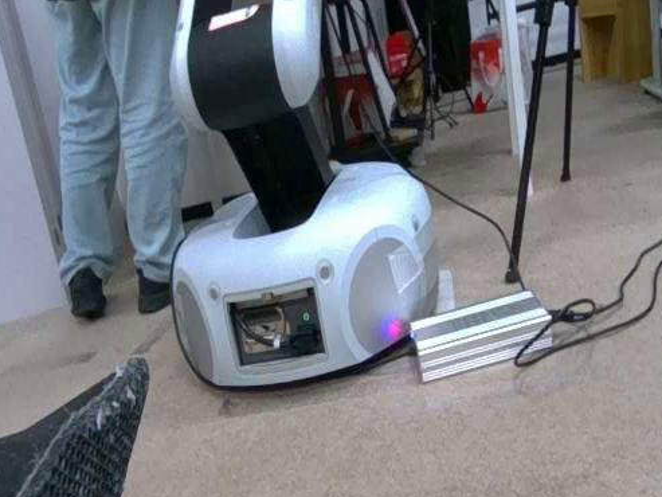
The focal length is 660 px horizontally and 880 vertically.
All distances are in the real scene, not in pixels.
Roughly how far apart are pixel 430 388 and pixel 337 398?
0.161m

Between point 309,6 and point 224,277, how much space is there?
375mm

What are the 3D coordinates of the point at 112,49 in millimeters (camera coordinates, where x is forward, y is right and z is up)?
(1657, -536, 365)

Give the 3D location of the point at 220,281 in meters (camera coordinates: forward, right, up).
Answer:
(1.154, -0.191, -0.045)

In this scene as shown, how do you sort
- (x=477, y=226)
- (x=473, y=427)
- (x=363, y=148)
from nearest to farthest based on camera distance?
(x=473, y=427) < (x=477, y=226) < (x=363, y=148)

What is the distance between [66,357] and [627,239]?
1319 millimetres

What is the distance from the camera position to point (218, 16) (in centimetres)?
113.3

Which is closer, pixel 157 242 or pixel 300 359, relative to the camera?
pixel 300 359

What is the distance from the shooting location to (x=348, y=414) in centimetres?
105.8

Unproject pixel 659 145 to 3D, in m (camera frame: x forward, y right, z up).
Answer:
(1.888, 0.964, 0.225)

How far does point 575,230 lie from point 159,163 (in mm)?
1018

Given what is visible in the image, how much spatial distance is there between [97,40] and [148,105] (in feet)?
0.744

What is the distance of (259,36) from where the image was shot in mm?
1087

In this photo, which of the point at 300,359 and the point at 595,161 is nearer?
the point at 300,359

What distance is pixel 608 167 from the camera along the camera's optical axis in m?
1.830

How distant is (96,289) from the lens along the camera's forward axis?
5.960ft

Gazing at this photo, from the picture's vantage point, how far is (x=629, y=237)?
1381 mm

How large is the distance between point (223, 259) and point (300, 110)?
0.241 meters

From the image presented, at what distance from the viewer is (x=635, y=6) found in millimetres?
2699

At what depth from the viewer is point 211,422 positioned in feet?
3.786

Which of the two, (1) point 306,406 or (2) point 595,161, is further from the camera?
(2) point 595,161

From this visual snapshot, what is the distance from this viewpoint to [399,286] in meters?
1.156

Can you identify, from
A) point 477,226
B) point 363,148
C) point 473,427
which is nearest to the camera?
point 473,427
